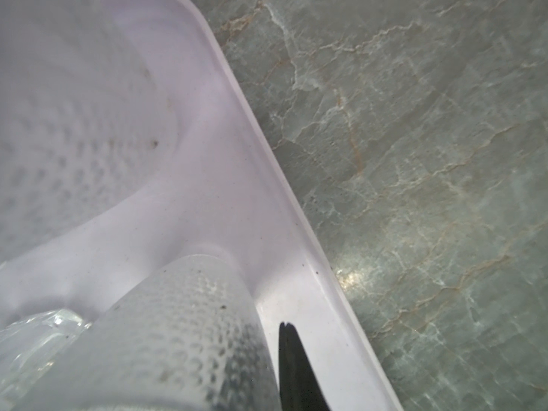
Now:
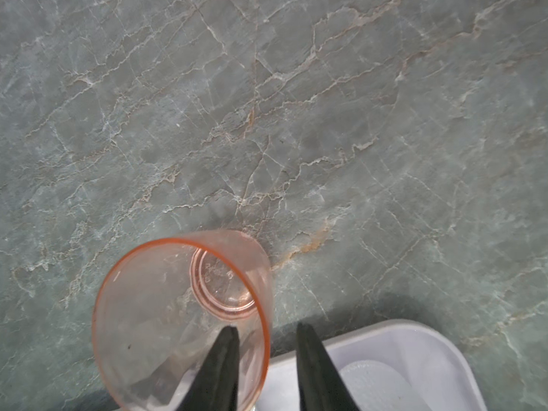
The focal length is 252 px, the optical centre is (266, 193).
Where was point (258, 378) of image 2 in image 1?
moved
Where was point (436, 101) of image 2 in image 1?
out of view
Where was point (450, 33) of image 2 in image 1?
out of view
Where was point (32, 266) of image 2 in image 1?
out of view
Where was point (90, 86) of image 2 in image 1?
out of view
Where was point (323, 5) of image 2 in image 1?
out of view
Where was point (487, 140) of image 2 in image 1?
out of view
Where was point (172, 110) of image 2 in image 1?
out of view
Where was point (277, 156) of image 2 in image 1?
out of view
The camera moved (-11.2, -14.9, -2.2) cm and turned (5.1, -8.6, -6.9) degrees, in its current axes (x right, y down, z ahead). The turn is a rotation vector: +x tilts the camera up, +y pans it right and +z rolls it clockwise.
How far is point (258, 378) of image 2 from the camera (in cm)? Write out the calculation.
Same point in image 1: it moved, so can't triangulate
Depth ~ 9.3 cm
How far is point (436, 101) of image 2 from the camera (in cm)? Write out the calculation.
Same point in image 1: out of view, so can't triangulate
Depth ~ 15.2 cm
